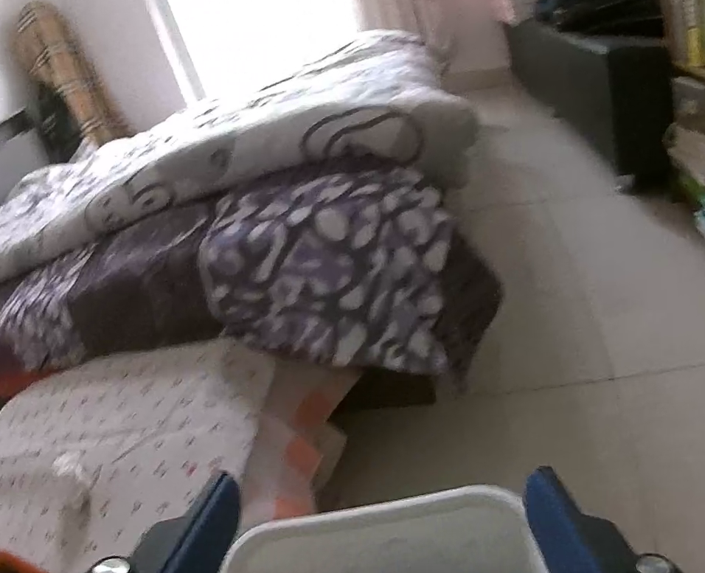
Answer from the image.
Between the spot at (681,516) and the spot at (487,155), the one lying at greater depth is the spot at (487,155).
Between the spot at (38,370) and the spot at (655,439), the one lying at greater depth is the spot at (38,370).
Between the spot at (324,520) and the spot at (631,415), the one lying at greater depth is the spot at (631,415).
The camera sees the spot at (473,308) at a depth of 20.5 in.
